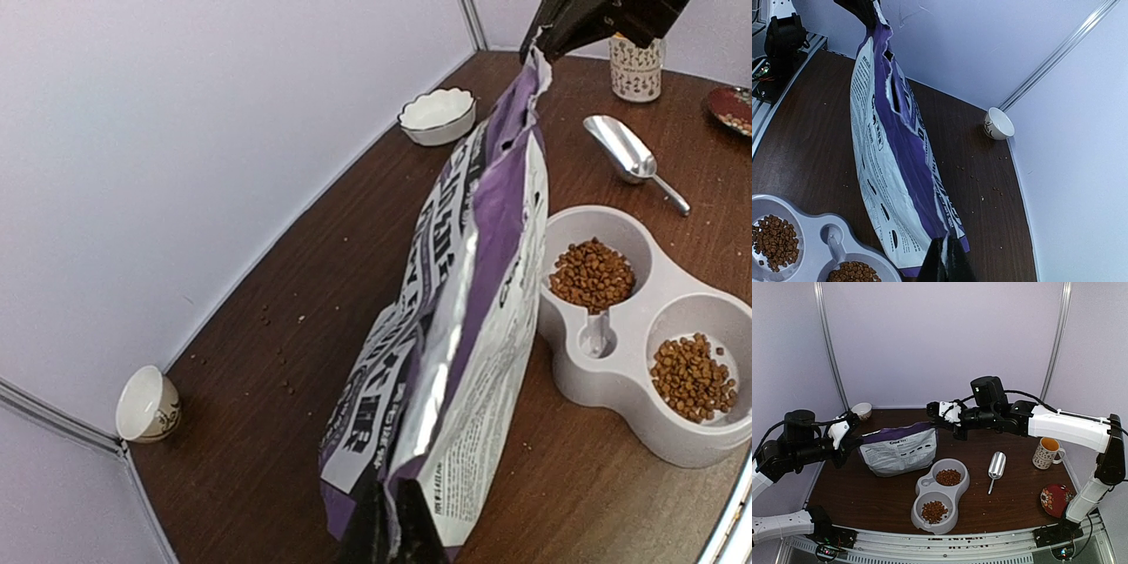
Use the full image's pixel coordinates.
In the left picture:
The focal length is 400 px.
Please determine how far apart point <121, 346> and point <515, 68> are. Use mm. Just about 913 mm.
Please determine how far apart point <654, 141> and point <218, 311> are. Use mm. Just about 733 mm.
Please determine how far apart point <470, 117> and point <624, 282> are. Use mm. Just about 387 mm.
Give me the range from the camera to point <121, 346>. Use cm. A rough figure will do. Roughly 55 cm.
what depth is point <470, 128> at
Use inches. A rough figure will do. 24 in or so.
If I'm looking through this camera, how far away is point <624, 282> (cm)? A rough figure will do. Around 36 cm.
